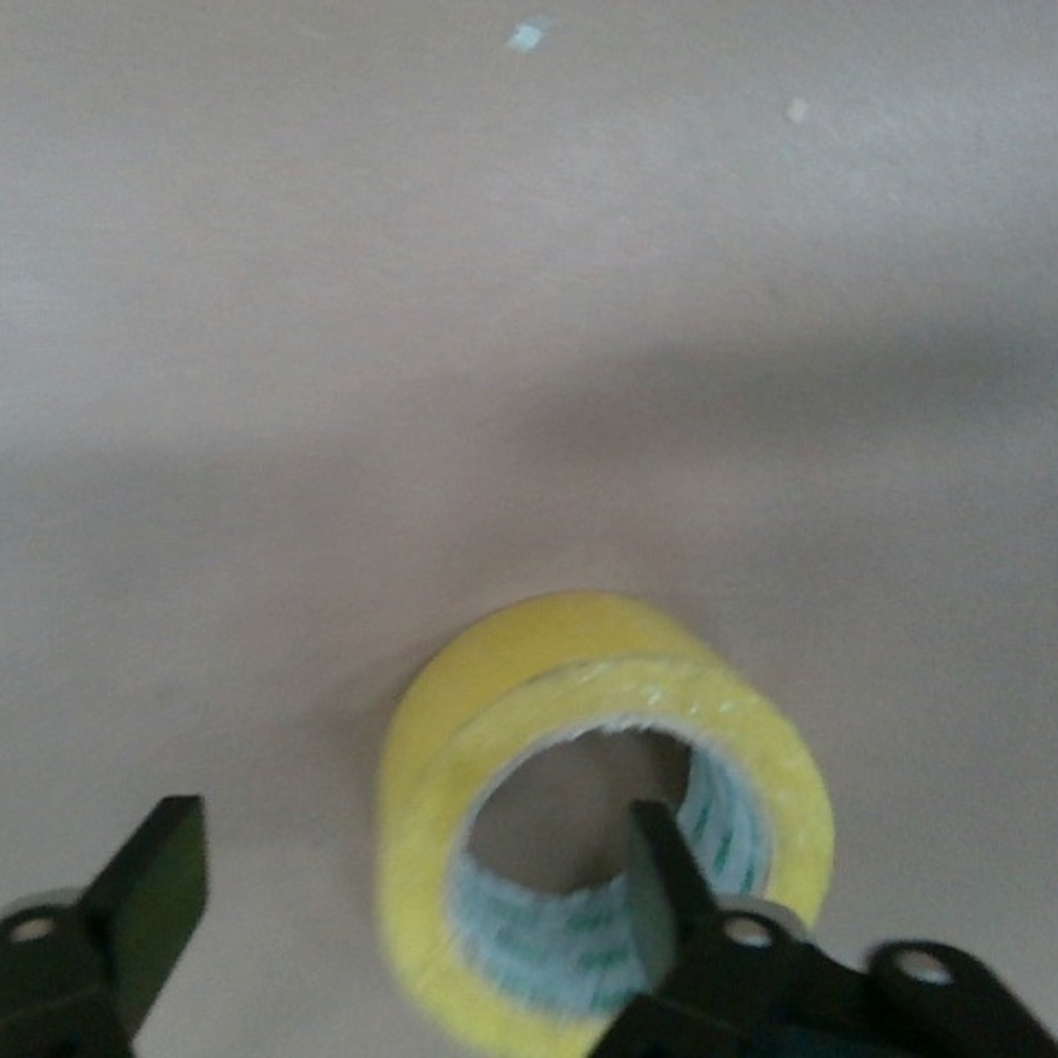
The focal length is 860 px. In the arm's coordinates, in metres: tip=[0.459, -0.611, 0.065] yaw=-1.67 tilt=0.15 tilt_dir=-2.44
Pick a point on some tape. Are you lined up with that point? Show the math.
Tape: pixel (521, 970)
Going straight down, the gripper lands at: (408, 799)
Error right in the image: about 0.026 m
Error up in the image: about -0.053 m
Image right, in the arm's axes = (cos(yaw), sin(yaw)) = (cos(-1.67), sin(-1.67)) = (-0.099, -0.995)
Image up, in the arm's axes = (-sin(yaw), cos(yaw)) = (0.995, -0.099)
Move = error right * image right + error up * image up = 0.026 * (-0.099, -0.995) + (-0.053) * (0.995, -0.099) = (-0.055, -0.021) m
Target = tip + move = (0.459, -0.611) + (-0.055, -0.021) = (0.404, -0.632) m
Distance to move = sqrt((-0.055)^2 + (-0.021)^2) = 0.059 m
Lined up (within 0.02 m)? 0.059 >= 0.02, so no
